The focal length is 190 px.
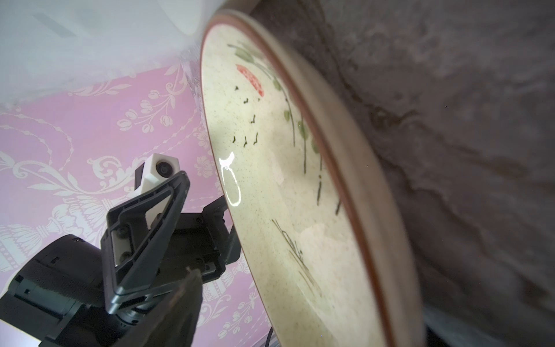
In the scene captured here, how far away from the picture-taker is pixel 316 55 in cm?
7.2

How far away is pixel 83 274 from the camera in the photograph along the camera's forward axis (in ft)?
0.610

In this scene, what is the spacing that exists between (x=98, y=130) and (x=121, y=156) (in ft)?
0.192

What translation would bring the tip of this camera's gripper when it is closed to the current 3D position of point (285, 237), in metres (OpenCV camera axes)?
(0.006, -0.001, 0.055)

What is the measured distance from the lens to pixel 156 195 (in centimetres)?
15.2

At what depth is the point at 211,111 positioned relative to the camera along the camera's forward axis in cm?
15.2

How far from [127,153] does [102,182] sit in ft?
0.233

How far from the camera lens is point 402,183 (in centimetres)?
6.1

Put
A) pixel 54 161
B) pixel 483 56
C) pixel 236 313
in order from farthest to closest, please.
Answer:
pixel 236 313, pixel 54 161, pixel 483 56

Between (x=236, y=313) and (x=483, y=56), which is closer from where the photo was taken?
(x=483, y=56)

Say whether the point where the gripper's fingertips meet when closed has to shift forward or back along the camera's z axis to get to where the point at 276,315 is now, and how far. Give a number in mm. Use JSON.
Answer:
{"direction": "forward", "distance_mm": 51}

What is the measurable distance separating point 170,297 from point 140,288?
0.091 metres

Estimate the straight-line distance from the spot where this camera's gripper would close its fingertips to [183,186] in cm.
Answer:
9.1

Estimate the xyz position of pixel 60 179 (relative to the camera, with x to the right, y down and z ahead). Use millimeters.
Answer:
(-411, 18, 366)

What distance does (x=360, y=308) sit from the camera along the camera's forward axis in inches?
3.35

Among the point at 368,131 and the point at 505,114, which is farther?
the point at 368,131

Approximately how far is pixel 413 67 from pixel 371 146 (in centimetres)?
2.4

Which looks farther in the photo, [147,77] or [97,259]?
[147,77]

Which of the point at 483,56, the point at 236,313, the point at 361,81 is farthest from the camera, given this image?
the point at 236,313

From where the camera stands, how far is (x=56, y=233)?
1.216ft

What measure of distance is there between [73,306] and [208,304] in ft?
1.319

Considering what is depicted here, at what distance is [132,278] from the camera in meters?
0.133

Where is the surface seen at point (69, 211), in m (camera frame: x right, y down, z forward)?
(-0.406, 0.077, 0.376)

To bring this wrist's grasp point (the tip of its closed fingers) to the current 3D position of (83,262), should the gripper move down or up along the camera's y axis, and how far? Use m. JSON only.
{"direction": "down", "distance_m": 0.036}

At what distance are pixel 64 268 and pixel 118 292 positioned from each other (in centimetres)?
10.6

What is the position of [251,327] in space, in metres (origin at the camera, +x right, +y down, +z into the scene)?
(-0.083, 0.442, 0.581)

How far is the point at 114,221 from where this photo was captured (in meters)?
0.156
